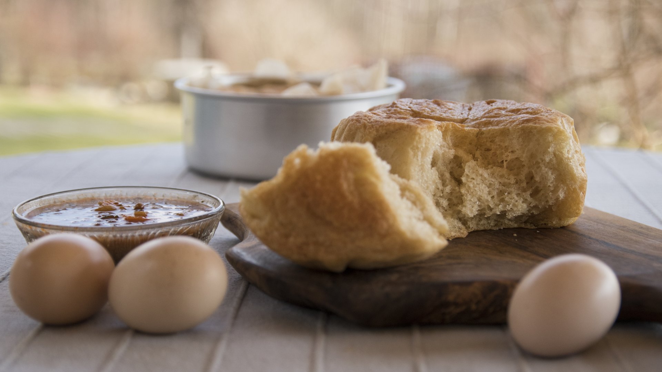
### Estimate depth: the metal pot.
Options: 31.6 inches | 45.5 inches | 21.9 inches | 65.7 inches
31.6 inches

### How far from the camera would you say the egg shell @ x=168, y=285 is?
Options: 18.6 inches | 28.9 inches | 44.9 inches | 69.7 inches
18.6 inches

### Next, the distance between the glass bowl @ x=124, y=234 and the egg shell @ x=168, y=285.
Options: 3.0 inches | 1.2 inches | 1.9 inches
3.0 inches

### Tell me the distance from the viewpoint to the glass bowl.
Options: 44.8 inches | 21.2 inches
21.2 inches

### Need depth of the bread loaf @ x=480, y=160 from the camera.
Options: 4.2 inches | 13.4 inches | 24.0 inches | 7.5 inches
24.0 inches

